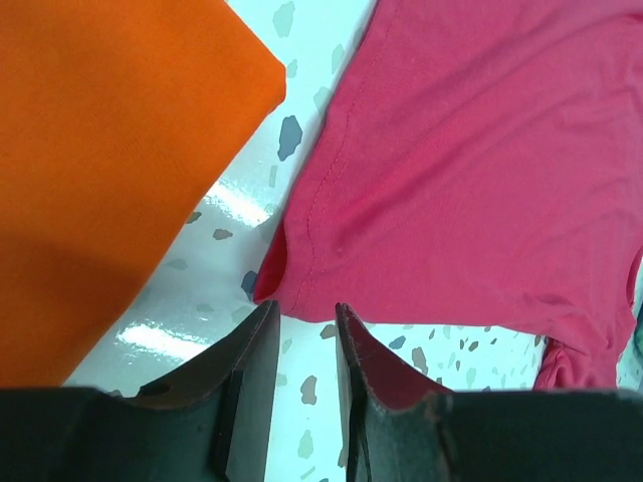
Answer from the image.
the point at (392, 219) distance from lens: 236 mm
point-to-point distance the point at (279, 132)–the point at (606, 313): 538 mm
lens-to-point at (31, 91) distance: 104 mm
